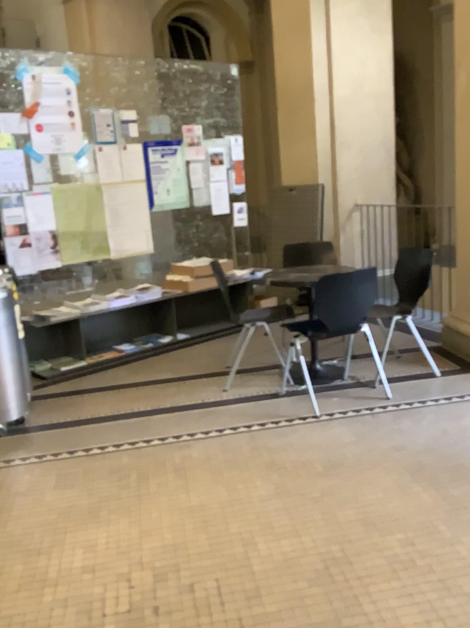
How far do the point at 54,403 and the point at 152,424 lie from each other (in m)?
0.83

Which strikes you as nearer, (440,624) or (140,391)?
(440,624)

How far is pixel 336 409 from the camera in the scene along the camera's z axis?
377 cm

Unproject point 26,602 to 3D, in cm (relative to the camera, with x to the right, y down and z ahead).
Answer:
(-72, 100, 226)

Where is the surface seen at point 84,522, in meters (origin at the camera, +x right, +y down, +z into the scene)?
(-0.63, 0.88, 2.74)

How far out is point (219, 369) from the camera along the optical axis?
15.6ft

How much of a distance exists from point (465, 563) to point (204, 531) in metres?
0.99

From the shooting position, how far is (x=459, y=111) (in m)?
4.38

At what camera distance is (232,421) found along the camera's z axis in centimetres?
370

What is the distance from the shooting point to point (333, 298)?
4.29m

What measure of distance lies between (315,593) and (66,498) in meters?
1.32

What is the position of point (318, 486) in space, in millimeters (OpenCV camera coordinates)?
(374, 773, 2889)

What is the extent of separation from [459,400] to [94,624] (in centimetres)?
248

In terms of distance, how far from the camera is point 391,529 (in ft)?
8.18

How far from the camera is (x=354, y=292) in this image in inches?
169

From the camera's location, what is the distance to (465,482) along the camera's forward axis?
9.15 ft

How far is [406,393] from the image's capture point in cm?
393

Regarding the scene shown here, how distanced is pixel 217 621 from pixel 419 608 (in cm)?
65

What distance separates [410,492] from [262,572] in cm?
81
